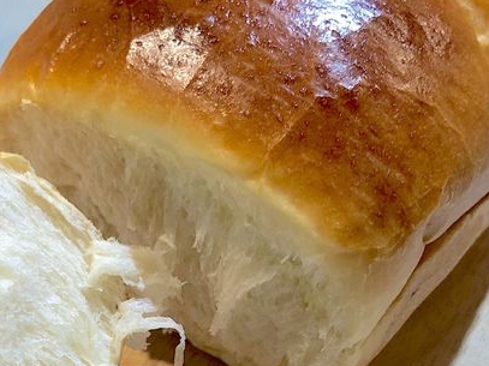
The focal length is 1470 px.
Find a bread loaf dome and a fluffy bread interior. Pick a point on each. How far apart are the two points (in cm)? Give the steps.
Bread loaf dome: pixel (262, 132), depth ≈ 31.9 cm
Fluffy bread interior: pixel (219, 249), depth ≈ 33.9 cm
Gap across the image ≈ 2.6 cm
Depth gap = 33.9 - 31.9 = 2.0 cm
Distance = √(gap across the image² + depth gap²) = √(2.6² + 2.0²) = 3.3 cm
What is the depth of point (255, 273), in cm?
33.4
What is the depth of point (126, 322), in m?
0.330
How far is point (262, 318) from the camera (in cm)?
34.7
